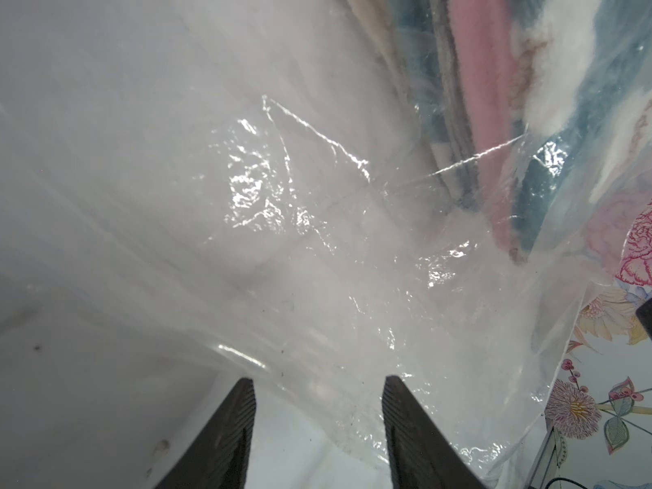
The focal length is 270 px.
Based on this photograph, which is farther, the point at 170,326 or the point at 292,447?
the point at 292,447

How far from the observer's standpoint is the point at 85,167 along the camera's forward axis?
0.08m

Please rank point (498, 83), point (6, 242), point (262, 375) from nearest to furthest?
point (6, 242) → point (262, 375) → point (498, 83)

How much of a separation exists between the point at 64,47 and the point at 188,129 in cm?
3.6

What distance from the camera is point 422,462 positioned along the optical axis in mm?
64

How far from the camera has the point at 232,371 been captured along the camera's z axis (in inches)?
4.16

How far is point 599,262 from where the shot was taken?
0.51 m

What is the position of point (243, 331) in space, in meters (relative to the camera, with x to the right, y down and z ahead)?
(-0.033, 0.032, 0.110)

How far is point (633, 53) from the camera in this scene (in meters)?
0.12

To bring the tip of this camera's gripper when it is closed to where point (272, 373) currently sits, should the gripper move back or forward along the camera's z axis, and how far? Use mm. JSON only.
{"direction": "forward", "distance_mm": 21}

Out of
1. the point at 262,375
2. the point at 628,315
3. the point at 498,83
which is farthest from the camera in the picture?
the point at 628,315

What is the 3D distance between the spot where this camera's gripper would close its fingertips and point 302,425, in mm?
42

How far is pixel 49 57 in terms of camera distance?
0.240 ft

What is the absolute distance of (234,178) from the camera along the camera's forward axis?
108mm

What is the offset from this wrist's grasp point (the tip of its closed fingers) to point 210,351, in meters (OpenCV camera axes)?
(-0.041, -0.012, 0.004)

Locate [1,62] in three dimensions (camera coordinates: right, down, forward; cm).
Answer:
(-8.2, -4.3, 6.7)

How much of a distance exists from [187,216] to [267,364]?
64mm

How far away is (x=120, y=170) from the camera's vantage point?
8.3cm

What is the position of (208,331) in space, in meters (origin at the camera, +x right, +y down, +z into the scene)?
(-0.043, 0.030, 0.100)

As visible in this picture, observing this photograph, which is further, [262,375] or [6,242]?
[262,375]

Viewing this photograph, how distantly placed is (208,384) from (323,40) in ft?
0.54

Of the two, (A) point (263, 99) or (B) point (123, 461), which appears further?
(A) point (263, 99)

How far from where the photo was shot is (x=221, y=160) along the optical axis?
0.10m

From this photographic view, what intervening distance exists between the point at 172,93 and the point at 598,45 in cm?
17.1

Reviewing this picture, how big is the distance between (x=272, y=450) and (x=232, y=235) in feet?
0.28

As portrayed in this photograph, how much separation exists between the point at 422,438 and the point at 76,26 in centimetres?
14.2

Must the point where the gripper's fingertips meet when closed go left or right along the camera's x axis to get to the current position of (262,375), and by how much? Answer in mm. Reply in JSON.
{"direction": "left", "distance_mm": 25}
